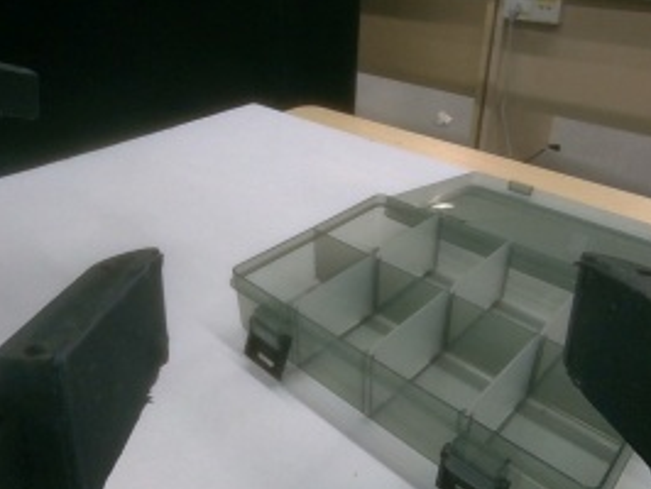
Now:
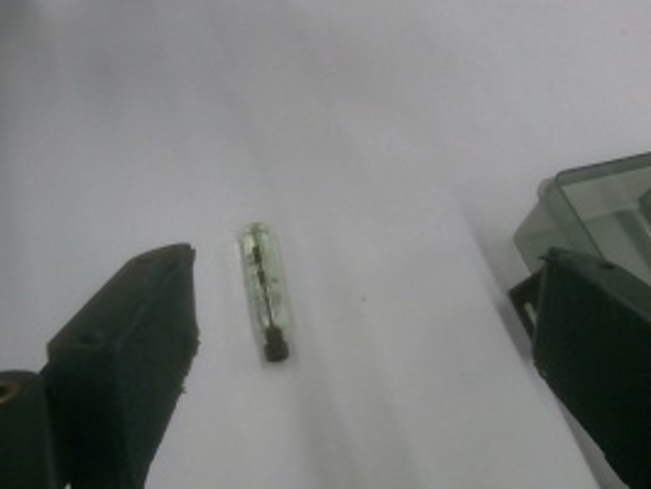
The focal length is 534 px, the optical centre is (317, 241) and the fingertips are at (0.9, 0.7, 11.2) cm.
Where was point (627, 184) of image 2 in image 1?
[293, 266]
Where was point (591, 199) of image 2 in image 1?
[275, 282]
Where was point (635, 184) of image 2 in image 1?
[299, 265]
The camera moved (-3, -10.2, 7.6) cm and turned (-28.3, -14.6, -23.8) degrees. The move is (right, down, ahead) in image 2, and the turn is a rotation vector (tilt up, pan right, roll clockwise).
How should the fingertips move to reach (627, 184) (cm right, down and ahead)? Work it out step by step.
In image 1: (293, 266)
Lens distortion: small
Corrected for the turn = (293, 266) rotated by (28.3, 14.6, 23.8) degrees = (486, 7)
Shift in y = 7 - 184 = -177 px
Pixels from centre = 7 - 241 = -234 px
Depth = (focal length · move down - pixels from centre · move ahead) / shift = (534 · (-10.2) - (-234) · 7.6) / (-177) = (-5446.8 - (-1778.4)) / (-177) = -3668.4 / (-177) = 20.7 cm
Right of the camera = (x - centre x) · depth / focal length = (627 - 317) · 20.7 / 534 = 12.0 cm
Down from the camera = (y - centre y) · depth / focal length = (184 - 241) · 20.7 / 534 = -2.2 cm
From the fingertips = (right, down, depth) - fingertips = (12.0, -2.2, 20.7) - (0.9, 0.7, 11.2) = (11.1, -2.9, 9.5) cm
Between the fingers? no
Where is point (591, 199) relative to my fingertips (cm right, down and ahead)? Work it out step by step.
In image 1: (275, 282)
Lens distortion: small
Corrected for the turn = (275, 282) rotated by (28.3, 14.6, 23.8) degrees = (459, 17)
Shift in y = 17 - 199 = -182 px
Pixels from centre = 17 - 241 = -224 px
Depth = (focal length · move down - pixels from centre · move ahead) / shift = (534 · (-10.2) - (-224) · 7.6) / (-182) = (-5446.8 - (-1702.4)) / (-182) = -3744.4 / (-182) = 20.6 cm
Right of the camera = (x - centre x) · depth / focal length = (591 - 317) · 20.6 / 534 = 10.6 cm
Down from the camera = (y - centre y) · depth / focal length = (199 - 241) · 20.6 / 534 = -1.6 cm
From the fingertips = (right, down, depth) - fingertips = (10.6, -1.6, 20.6) - (0.9, 0.7, 11.2) = (9.7, -2.3, 9.4) cm
Between the fingers? no
